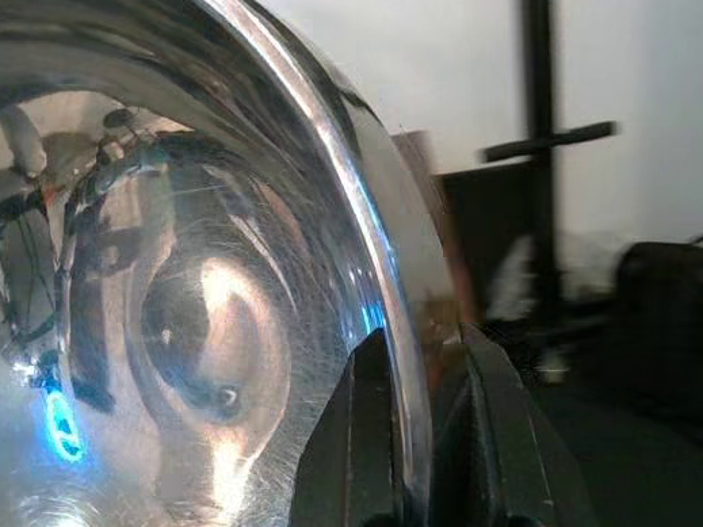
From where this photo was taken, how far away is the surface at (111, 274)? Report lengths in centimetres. I'd say 13.8 cm.
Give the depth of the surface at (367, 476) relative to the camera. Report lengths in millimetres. It's 65 mm away.
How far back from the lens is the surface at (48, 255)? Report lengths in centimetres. Its depth is about 14.3 cm.
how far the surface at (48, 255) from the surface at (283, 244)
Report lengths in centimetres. 7.1 cm or so.
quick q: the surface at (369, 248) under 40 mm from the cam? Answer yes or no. no
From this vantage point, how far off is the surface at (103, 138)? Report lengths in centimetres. The depth is 12.9 cm.
